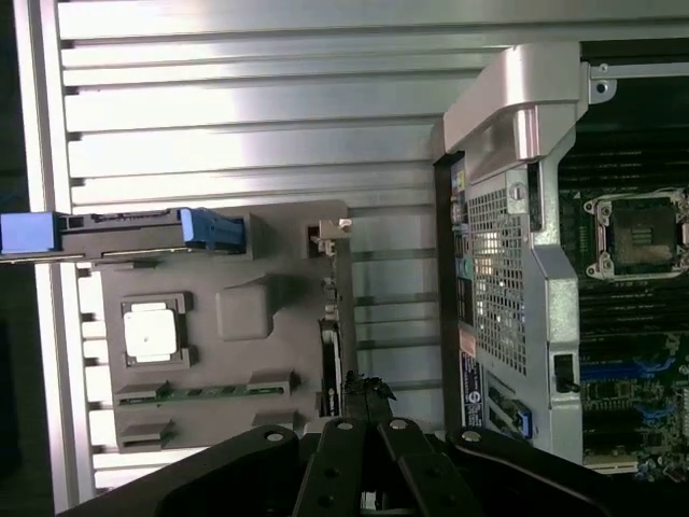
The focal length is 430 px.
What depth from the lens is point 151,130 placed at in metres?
0.373

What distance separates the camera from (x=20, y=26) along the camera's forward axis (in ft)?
1.208

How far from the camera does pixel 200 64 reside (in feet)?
1.219

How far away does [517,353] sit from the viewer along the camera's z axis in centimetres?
25.3

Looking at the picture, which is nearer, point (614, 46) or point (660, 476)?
point (614, 46)

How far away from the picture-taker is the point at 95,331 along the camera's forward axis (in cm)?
37.4

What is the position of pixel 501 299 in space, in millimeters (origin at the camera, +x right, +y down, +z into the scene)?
(102, 24, 274)

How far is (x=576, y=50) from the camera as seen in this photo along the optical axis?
0.210m

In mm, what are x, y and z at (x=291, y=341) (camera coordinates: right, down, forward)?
(-46, 69, 376)

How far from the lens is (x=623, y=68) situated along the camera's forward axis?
8.41 inches

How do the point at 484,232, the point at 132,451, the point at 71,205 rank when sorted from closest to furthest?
the point at 484,232 → the point at 132,451 → the point at 71,205

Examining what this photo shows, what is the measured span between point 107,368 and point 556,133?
39.1 centimetres

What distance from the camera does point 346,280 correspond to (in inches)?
14.60

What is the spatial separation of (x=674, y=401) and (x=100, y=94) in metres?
0.577

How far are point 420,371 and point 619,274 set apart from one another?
0.635 ft

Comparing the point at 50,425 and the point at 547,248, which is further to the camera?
the point at 50,425

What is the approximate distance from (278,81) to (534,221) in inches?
10.11
